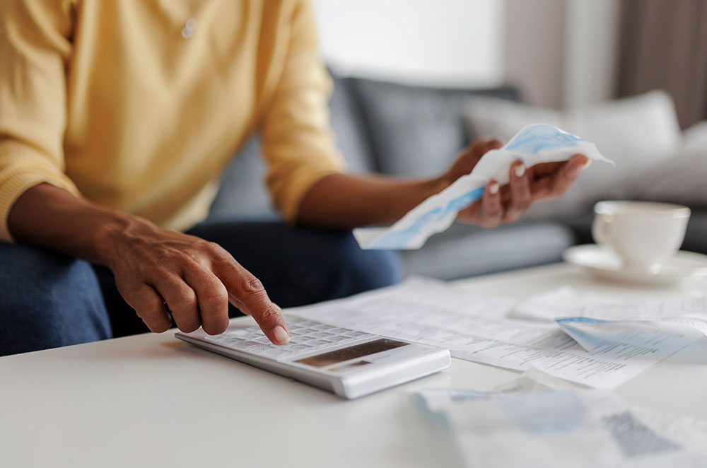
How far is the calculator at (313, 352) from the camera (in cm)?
43.9
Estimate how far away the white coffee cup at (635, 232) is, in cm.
83.3
